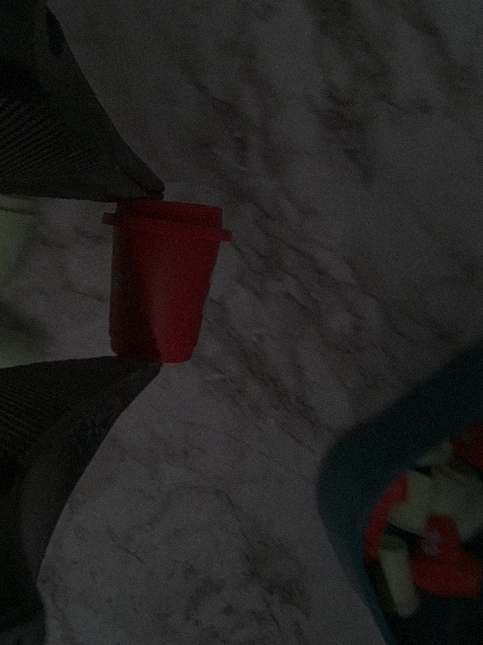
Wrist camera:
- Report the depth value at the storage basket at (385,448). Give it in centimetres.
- 33.0cm
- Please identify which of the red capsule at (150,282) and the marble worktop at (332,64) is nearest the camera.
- the red capsule
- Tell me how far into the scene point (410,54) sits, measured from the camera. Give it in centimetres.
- 33.0cm
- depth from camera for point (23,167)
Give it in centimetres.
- 8.6cm
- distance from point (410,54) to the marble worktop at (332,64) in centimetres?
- 6.1cm
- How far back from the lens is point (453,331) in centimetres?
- 39.4cm
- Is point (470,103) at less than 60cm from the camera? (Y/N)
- Y
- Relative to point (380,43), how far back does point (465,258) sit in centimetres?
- 6.6cm
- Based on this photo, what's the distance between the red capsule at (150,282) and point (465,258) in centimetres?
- 31.5cm
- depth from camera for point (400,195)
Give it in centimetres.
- 34.9cm
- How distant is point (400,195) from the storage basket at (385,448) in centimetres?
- 16.5cm
